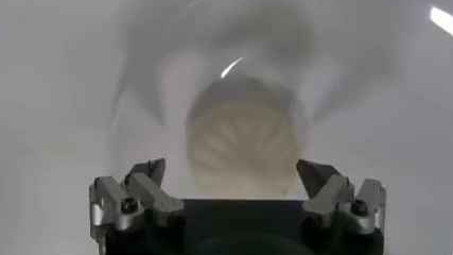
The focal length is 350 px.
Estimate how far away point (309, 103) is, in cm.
25.9
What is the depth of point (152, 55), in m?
0.237
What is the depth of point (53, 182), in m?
0.272
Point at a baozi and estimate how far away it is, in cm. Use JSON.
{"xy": [244, 137], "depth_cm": 25.3}
